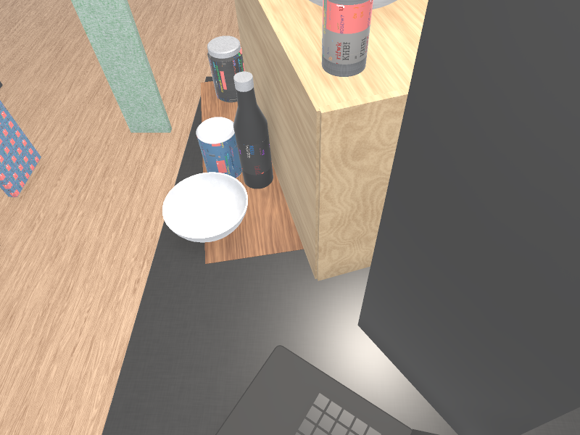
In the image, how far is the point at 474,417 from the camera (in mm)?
467

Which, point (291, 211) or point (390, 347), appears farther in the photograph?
point (291, 211)

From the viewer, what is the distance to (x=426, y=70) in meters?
0.272

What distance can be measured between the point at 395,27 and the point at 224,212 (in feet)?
1.414

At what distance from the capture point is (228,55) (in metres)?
0.883

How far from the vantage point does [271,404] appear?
1.805 ft

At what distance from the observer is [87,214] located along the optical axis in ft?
6.468

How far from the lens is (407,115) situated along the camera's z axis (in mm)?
308

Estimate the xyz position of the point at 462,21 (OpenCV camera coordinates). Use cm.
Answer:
(9.9, -11.2, 23.3)

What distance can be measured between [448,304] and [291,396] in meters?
0.274

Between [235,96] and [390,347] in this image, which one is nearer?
[390,347]

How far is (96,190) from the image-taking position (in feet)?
6.779

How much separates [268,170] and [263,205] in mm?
68

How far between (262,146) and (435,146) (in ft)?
1.507

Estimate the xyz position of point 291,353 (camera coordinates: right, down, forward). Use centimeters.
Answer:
(0.3, 19.7, 59.2)

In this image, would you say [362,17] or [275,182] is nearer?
[362,17]

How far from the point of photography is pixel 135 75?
202.4 cm
